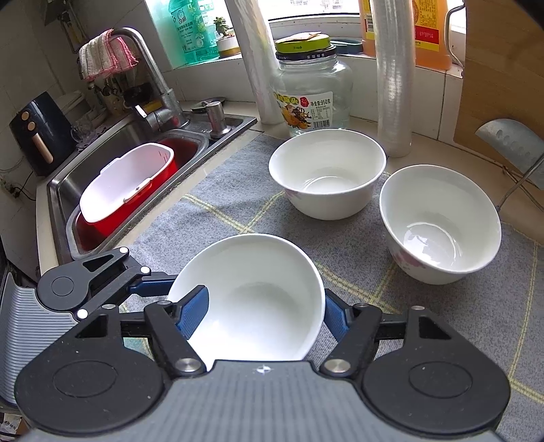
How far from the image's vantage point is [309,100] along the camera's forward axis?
278 mm

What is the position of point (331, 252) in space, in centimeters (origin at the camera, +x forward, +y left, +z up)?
(21.6, -6.0, -1.8)

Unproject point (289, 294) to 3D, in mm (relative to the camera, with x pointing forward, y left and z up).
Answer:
(144, -15, -36)

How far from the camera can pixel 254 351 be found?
14.0 cm

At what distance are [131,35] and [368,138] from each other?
486mm

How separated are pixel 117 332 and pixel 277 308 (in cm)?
10.0

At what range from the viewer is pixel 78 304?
0.403ft

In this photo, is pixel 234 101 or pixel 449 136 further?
pixel 234 101

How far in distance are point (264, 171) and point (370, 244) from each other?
0.530 feet

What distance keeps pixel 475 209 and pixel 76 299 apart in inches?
12.19

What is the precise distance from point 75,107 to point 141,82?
0.517 meters

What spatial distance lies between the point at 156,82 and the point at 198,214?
0.364m

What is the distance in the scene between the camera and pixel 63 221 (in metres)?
0.429

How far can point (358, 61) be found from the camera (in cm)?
28.7

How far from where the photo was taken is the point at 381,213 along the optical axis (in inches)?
6.52

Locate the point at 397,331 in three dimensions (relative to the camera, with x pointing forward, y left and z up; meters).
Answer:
(0.076, -0.048, -0.035)

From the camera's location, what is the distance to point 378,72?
0.224 meters

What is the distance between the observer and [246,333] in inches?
5.79

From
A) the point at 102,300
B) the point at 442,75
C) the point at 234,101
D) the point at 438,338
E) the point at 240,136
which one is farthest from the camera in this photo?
the point at 234,101

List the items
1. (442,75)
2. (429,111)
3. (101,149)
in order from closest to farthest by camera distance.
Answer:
(442,75), (429,111), (101,149)

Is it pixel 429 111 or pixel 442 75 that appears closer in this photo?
pixel 442 75

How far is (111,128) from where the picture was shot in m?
0.700

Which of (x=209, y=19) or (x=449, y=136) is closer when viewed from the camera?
(x=449, y=136)
